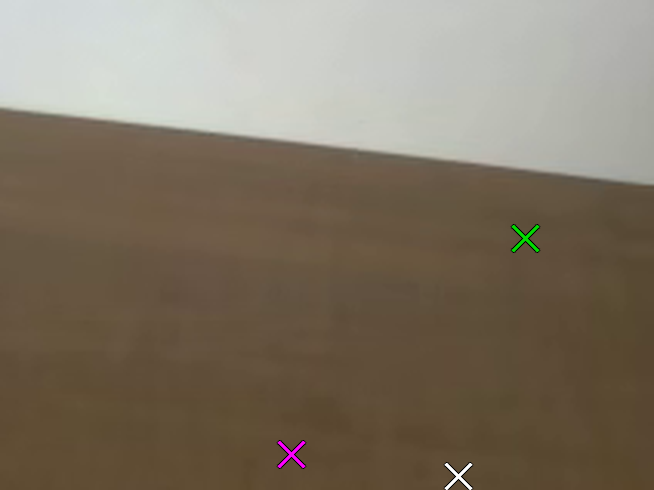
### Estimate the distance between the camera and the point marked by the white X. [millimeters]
Roughly 374 mm

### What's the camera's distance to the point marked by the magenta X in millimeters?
Roughly 375 mm

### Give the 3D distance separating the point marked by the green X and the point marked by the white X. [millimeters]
Roughly 203 mm

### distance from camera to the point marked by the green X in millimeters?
Roughly 547 mm

